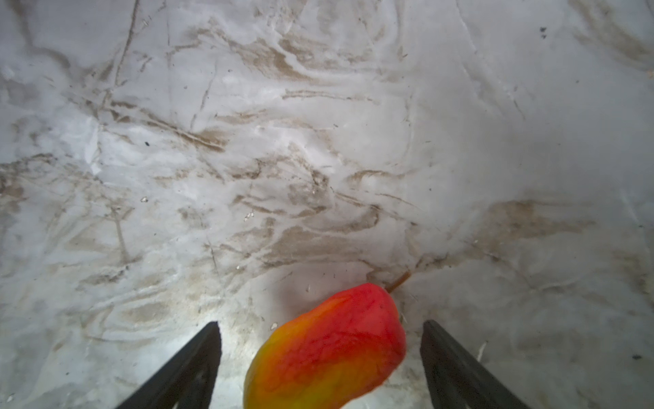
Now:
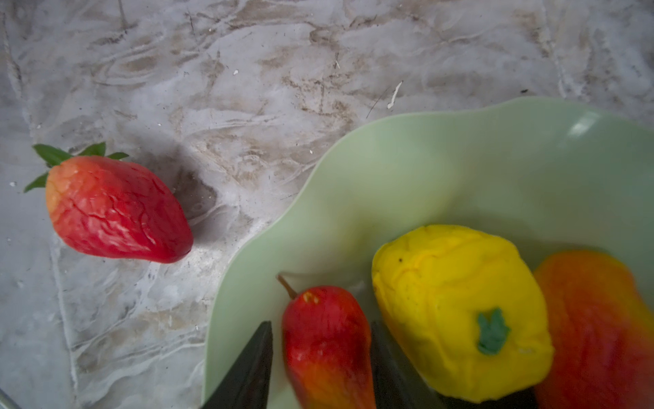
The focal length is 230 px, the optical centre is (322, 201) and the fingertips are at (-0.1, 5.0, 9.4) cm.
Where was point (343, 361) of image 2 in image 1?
out of view
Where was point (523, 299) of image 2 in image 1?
out of view
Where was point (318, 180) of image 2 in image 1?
out of view
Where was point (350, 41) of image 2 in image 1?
[418, 287]
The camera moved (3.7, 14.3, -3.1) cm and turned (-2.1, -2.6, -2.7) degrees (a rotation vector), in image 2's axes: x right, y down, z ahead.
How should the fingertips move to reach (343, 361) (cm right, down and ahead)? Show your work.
In image 1: out of view, so can't triangulate
Depth by eye ≈ 8.6 cm
Right of the camera ≈ 0.8 cm
Down from the camera ≈ 5.6 cm
Offset = (right, down, depth) − fingertips = (0.8, 5.6, 8.6) − (-0.1, 5.0, 9.4) = (0.9, 0.6, -0.8) cm
Would closing now pinch that exact spot? yes
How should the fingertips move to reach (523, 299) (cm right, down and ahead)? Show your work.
In image 1: out of view, so can't triangulate
Depth by eye ≈ 7.8 cm
Right of the camera ≈ 6.8 cm
Down from the camera ≈ 3.1 cm
Offset = (right, down, depth) − fingertips = (6.8, 3.1, 7.8) − (-0.1, 5.0, 9.4) = (6.9, -1.9, -1.6) cm
Would closing now pinch that exact spot? no
